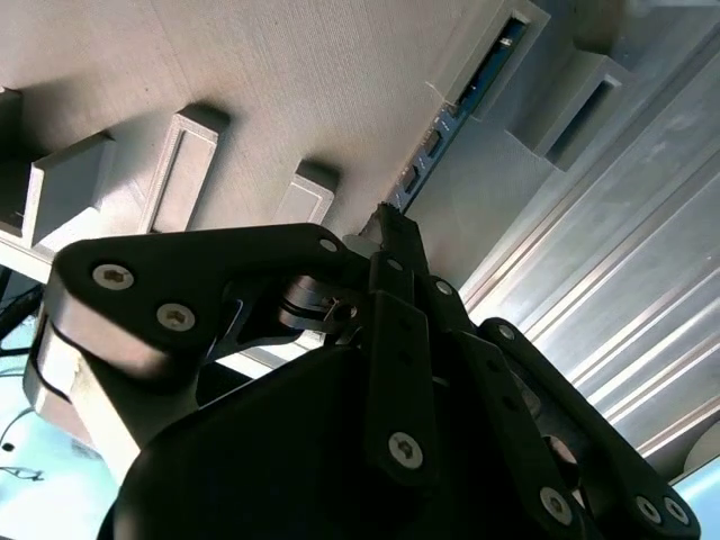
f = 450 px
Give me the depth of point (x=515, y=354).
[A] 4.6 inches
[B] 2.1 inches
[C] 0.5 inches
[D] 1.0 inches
A
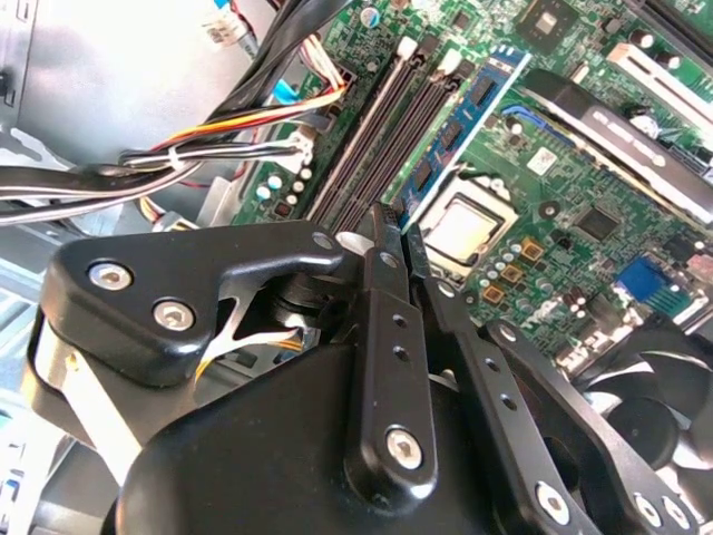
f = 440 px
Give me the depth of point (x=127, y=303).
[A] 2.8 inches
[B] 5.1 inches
A
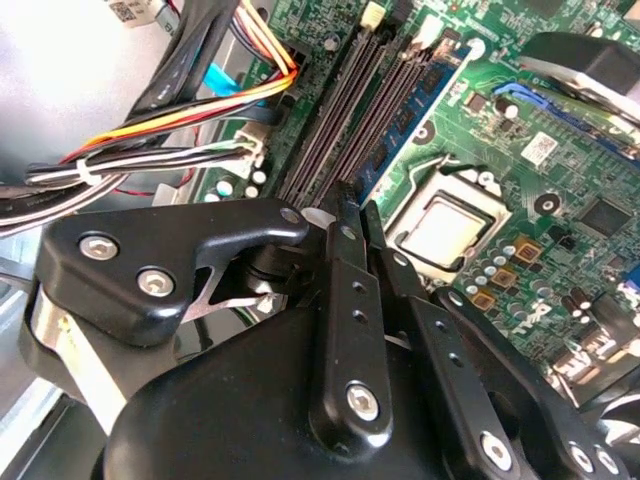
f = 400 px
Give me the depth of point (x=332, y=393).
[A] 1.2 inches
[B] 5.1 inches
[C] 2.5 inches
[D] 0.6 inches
C
